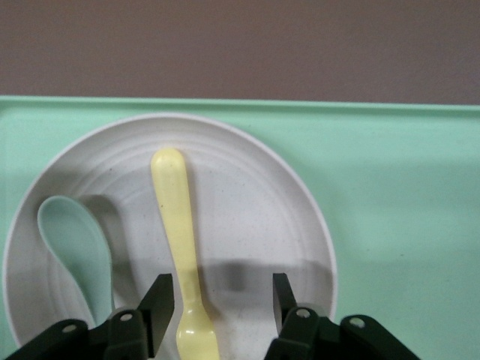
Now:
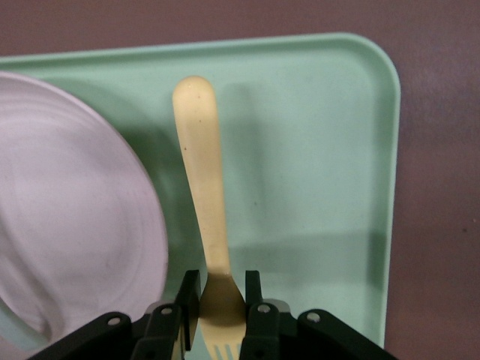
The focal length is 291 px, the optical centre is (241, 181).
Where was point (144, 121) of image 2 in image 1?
[302, 168]
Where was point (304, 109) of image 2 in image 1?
[455, 168]
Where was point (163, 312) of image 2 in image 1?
on the gripper
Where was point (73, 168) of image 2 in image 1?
[223, 208]
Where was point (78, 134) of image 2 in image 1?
[235, 175]
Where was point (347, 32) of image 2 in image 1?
out of view
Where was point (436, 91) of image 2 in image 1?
out of view
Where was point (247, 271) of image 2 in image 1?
on the gripper
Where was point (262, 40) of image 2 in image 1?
[425, 106]
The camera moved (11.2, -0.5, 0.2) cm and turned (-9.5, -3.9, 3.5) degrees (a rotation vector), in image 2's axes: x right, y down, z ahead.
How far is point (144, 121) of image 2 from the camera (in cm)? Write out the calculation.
Match in image 1: (302, 168)
Lens distortion: small
With the camera's turn undone = (302, 168) rotated by (9.5, 3.9, -3.5) degrees = (322, 114)
Parallax in x = 322 − 144 = 178 px
Pixels from centre = 322 − 241 = 81 px
Depth = (focal length × move right − pixels from centre × move ahead) / parallax = (291 × 11.2 − 81 × 0.2) / 178 = (3259.2 − 16.2) / 178 = 3243 / 178 = 18.2 cm
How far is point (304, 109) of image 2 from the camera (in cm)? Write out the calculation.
Match in image 1: (455, 168)
Lens distortion: small
With the camera's turn undone = (455, 168) rotated by (9.5, 3.9, -3.5) degrees = (491, 102)
Parallax in x = 491 − 304 = 187 px
Pixels from centre = 491 − 241 = 250 px
Depth = (focal length × move right − pixels from centre × move ahead) / parallax = (291 × 11.2 − 250 × 0.2) / 187 = (3259.2 − 50) / 187 = 3209.2 / 187 = 17.2 cm
